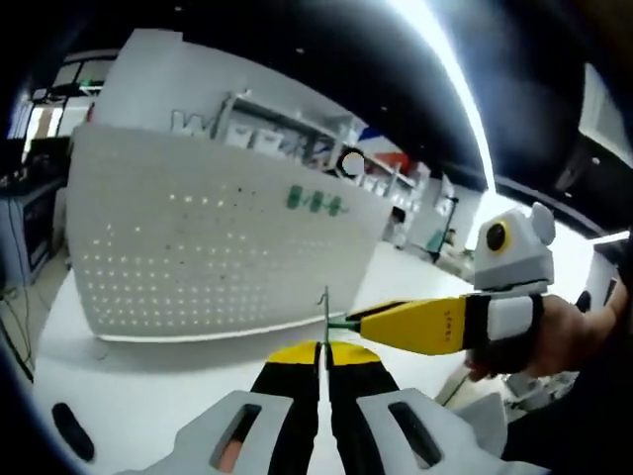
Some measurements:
Operator: distance camera the spot at pixel (389, 87)
No need to be exact.
Robot: 2.35 m
Operator: What is the depth value of the spot at pixel (455, 330)? No need to be exact.
Robot: 0.07 m
Operator: What's the depth of the spot at pixel (168, 137) in this frame? No need to be exact.
Robot: 0.20 m
Operator: please estimate depth for the spot at pixel (259, 191)
No need to be exact.
Robot: 0.32 m
Operator: Which one is less deep in the scene, the spot at pixel (310, 206) or the spot at pixel (238, 79)?
Robot: the spot at pixel (310, 206)
